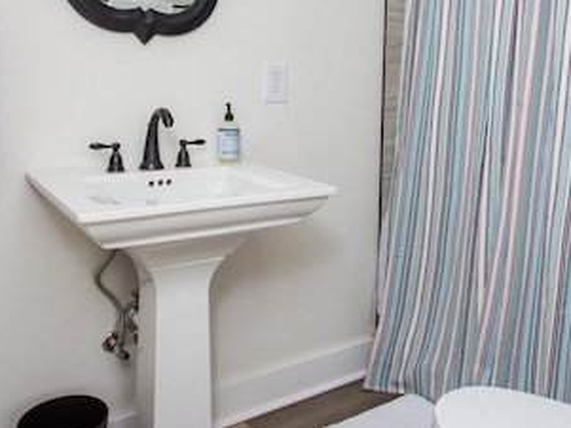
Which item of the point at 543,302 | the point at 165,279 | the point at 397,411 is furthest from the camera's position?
the point at 397,411

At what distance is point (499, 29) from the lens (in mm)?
1867

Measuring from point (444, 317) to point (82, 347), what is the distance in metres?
1.24

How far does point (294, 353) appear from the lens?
2284 mm

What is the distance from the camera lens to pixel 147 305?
166cm

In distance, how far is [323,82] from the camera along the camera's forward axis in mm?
2125

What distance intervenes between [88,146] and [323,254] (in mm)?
981

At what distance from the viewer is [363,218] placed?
7.75 feet

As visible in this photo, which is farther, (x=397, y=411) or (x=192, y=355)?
(x=397, y=411)

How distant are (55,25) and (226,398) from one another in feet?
4.39

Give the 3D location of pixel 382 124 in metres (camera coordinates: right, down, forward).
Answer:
(0.39, -0.36, 2.32)

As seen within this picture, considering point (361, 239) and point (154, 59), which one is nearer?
point (154, 59)

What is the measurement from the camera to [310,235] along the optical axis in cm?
222

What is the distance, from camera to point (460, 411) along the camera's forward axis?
1.37m

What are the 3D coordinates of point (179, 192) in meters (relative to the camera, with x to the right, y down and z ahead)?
(-0.32, -0.07, 1.77)

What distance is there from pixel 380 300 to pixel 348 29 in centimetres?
109

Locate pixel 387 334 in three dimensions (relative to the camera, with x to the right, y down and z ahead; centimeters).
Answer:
(40, 46, 236)

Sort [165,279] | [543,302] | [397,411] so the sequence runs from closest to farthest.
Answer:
[165,279] < [543,302] < [397,411]

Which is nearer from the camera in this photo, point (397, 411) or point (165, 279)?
point (165, 279)

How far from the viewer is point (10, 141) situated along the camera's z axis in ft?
5.22

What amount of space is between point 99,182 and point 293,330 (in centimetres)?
98

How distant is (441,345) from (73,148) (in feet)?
4.75

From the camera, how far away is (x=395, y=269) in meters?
2.33
